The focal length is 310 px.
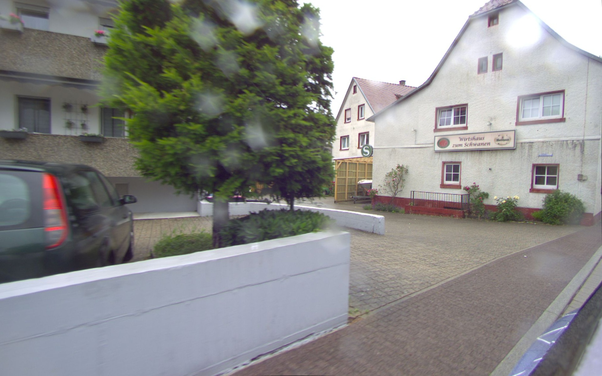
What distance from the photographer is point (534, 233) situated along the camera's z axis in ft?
30.3

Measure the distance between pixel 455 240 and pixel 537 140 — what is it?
28.9 ft

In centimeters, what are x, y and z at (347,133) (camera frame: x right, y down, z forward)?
(509, -493, 3107)

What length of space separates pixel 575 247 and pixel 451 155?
29.3ft

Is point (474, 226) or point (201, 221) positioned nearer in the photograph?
point (201, 221)

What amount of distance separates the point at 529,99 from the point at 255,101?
15.1 meters

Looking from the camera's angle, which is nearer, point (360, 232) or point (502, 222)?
point (360, 232)

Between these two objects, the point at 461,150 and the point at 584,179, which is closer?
the point at 584,179

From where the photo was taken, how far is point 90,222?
236 centimetres

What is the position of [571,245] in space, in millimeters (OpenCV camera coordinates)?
(6585, 1421, 7471)

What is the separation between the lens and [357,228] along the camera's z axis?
28.6 feet

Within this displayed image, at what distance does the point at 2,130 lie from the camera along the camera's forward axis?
31.6 ft

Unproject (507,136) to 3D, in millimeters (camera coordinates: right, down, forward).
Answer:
(9264, -2021, 13702)

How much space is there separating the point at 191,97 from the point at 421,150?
16.1 meters

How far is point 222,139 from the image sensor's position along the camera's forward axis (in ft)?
9.05

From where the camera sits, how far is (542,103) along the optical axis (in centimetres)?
1312

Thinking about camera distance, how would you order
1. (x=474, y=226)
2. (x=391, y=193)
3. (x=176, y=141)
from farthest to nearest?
(x=391, y=193), (x=474, y=226), (x=176, y=141)

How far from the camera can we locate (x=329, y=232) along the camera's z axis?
790cm

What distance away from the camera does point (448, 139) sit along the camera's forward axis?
51.3 feet

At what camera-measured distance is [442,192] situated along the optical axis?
15811 mm

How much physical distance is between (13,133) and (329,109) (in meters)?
9.13

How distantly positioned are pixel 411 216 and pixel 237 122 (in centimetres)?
1349

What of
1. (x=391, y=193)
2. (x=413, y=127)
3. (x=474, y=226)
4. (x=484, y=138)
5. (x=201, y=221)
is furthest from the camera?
(x=391, y=193)
